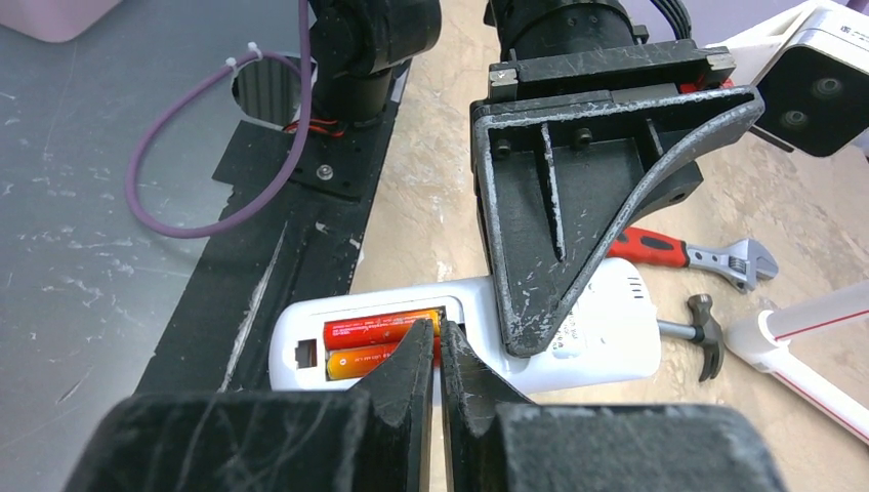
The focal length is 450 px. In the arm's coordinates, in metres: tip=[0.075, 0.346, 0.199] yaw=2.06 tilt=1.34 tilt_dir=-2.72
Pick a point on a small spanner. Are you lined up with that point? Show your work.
Small spanner: at (740, 261)
Where the gripper would land, going straight down: (365, 418)
Offset right in the image ≈ 0.376 m
Offset up in the image ≈ 0.167 m
Image right, in the arm's axes = (cos(yaw), sin(yaw)) = (cos(2.06), sin(2.06)) = (-0.470, 0.883)
Image up, in the arm's axes = (-sin(yaw), cos(yaw)) = (-0.883, -0.470)
Move = offset right · image right + offset up · image up = 0.376 · (-0.470, 0.883) + 0.167 · (-0.883, -0.470) = (-0.324, 0.254) m
New position = tip + move = (0.075, 0.346) + (-0.324, 0.254) = (-0.249, 0.600) m
Distance to move = √((-0.324)² + 0.254²) = 0.412 m
Lined up (within 0.02 m)? 0.412 ≥ 0.02, so no
